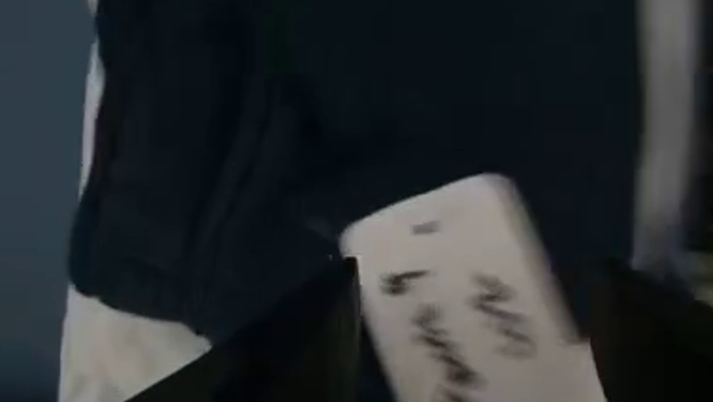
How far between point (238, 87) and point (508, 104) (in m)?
0.134

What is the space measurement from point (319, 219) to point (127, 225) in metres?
0.090

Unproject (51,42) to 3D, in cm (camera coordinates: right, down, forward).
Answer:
(-14.8, -7.8, 31.3)

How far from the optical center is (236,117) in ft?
0.986

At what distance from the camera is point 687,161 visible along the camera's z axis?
321 millimetres

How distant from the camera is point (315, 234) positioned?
0.301 m

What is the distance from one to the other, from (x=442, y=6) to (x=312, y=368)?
0.259 metres

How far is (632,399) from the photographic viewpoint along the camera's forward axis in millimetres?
84

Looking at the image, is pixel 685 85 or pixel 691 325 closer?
pixel 691 325

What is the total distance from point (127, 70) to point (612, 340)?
10.63 inches

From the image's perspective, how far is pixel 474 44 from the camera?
302 millimetres

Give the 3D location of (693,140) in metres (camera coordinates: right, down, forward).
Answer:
(0.189, -0.034, 0.321)

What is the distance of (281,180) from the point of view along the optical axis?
0.302 meters

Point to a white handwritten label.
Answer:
[470, 314]

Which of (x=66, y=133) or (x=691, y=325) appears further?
(x=66, y=133)

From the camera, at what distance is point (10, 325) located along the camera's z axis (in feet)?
1.038

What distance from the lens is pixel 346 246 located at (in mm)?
299
